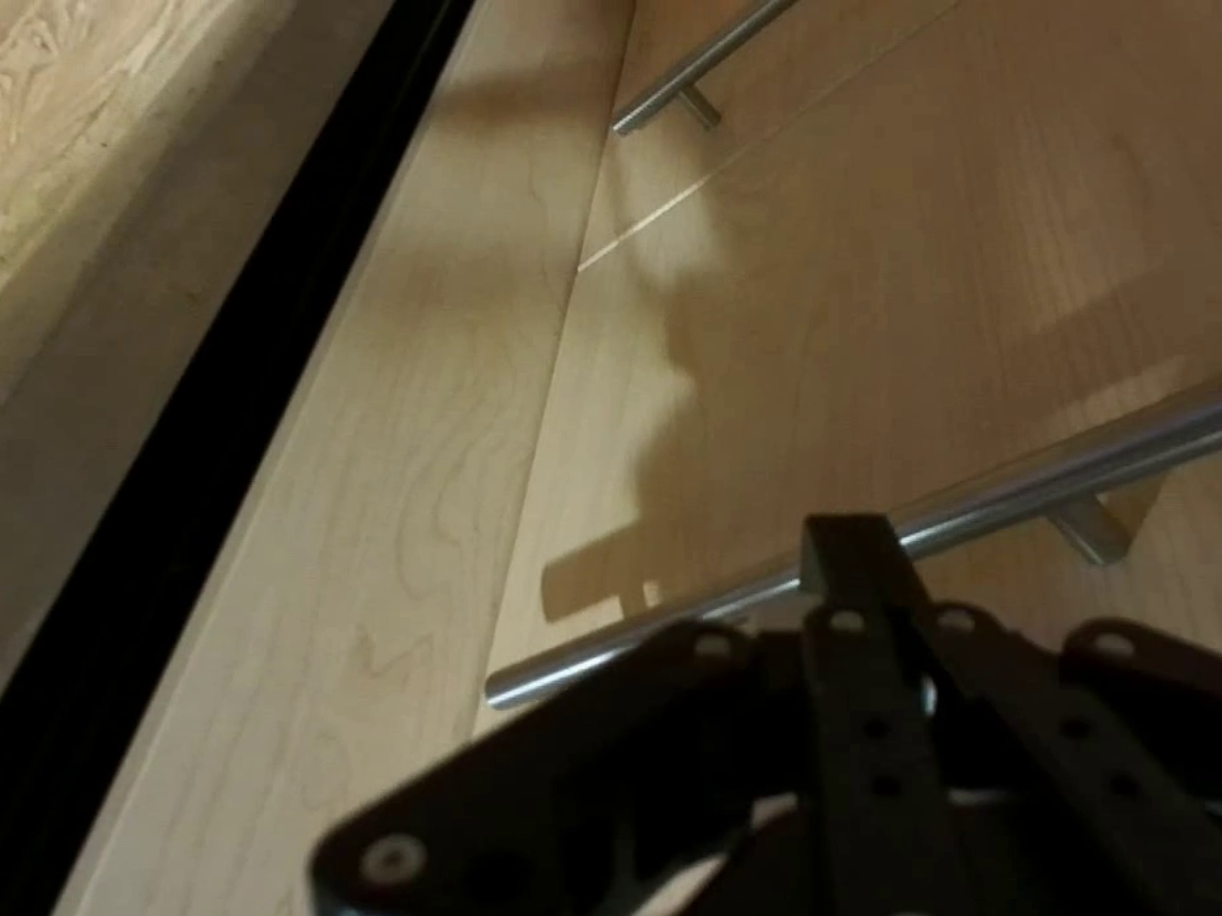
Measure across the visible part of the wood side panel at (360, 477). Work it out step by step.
Physical size: about 9.1 cm
Opposite edges: (277, 439), (511, 547)
Apparent size = sqrt((511 - 277)^2 + (547 - 439)^2) = 258 px
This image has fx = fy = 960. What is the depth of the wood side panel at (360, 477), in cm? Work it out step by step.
Depth = focal length * physical size / apparent size = 960 * 9.1 / 258 = 33.9 cm
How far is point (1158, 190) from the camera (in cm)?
24.2
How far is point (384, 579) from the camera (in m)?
0.319
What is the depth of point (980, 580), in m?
0.213
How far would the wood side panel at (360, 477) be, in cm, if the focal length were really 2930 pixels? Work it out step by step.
Depth = focal length * physical size / apparent size = 2930 * 9.1 / 258 = 103.3 cm
